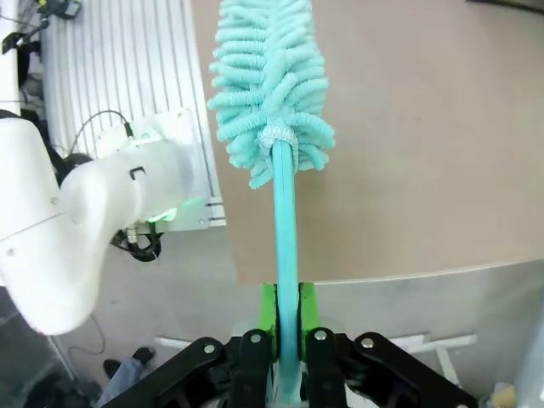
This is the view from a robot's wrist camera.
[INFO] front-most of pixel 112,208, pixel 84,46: pixel 112,208
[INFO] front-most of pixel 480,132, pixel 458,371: pixel 480,132
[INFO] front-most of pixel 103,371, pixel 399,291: pixel 399,291
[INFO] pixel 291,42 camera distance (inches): 5.9
